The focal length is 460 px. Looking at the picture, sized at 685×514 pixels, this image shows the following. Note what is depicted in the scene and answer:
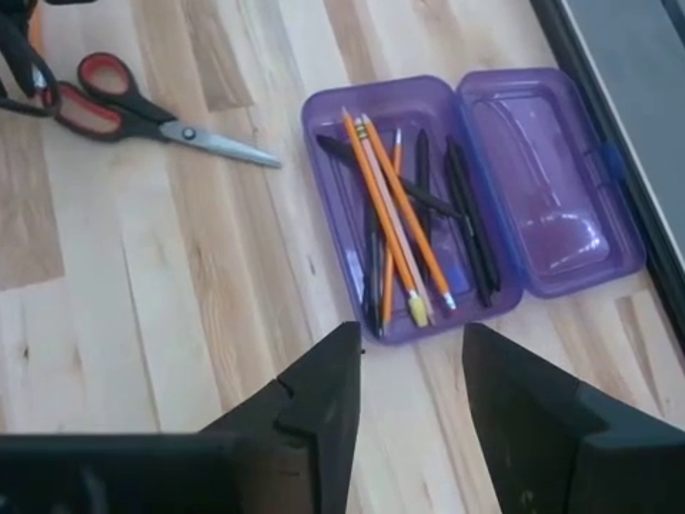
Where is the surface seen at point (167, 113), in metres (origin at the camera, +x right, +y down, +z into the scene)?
(-0.143, -0.118, 0.388)

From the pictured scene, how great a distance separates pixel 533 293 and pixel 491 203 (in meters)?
0.08

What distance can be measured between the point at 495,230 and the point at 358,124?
0.15 meters

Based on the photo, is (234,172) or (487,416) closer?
(487,416)

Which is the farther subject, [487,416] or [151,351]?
[151,351]

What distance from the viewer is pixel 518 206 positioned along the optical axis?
16.50 inches

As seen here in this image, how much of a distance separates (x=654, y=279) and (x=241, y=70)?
42.8 cm

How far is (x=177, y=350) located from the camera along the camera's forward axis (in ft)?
1.16

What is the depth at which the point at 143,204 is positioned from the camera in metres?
0.38

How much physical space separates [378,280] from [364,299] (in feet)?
0.06

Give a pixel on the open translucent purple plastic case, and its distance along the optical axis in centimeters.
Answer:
[484,200], 39.7 centimeters

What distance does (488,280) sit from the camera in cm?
39.1

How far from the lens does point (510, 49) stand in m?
0.47

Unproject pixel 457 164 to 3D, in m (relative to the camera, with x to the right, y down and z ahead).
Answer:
(0.102, -0.082, 0.407)

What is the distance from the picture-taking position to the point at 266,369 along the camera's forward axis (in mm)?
358

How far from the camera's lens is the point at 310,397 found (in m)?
0.07

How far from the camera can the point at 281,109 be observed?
1.372 feet

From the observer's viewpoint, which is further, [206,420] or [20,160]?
[20,160]
